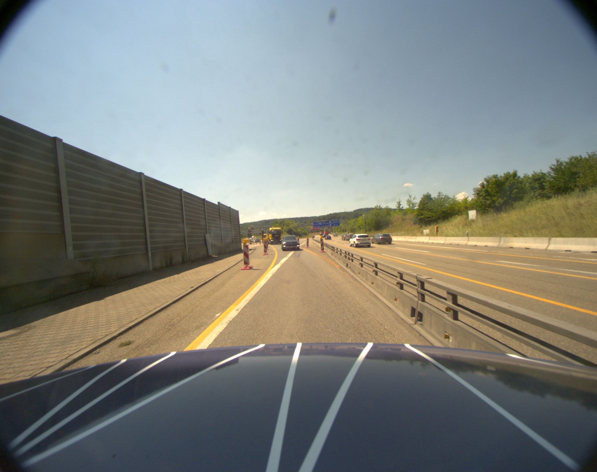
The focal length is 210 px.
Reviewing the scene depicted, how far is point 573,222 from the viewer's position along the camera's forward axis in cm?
1597

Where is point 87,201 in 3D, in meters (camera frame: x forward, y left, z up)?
(8.32, 8.43, 1.46)

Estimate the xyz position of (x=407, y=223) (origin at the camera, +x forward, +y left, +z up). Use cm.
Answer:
(6672, -3417, 467)

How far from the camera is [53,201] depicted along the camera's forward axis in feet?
23.3

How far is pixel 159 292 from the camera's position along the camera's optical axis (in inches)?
278

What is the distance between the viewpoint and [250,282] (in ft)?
26.2

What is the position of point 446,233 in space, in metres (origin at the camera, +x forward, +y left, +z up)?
(29.41, -20.58, 0.65)

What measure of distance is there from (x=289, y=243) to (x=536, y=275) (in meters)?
18.2

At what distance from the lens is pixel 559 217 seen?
678 inches

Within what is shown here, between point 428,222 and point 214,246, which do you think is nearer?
point 214,246

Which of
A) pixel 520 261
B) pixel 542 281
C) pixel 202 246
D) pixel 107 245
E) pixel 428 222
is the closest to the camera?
pixel 542 281

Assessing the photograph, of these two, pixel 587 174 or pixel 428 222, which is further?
pixel 428 222

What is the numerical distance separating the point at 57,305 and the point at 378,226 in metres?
76.7

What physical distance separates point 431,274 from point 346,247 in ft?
59.0

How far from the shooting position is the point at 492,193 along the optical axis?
84.0ft

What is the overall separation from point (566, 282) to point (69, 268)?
52.5ft

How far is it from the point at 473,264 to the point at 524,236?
13.3 m

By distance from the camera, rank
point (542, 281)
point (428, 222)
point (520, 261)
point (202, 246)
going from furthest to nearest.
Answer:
point (428, 222), point (202, 246), point (520, 261), point (542, 281)

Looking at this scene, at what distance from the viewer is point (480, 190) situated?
27.8 m

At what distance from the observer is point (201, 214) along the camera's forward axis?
60.7 feet

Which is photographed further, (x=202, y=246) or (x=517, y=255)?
(x=202, y=246)

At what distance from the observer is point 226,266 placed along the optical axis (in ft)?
41.7

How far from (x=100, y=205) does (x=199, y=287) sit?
239 inches
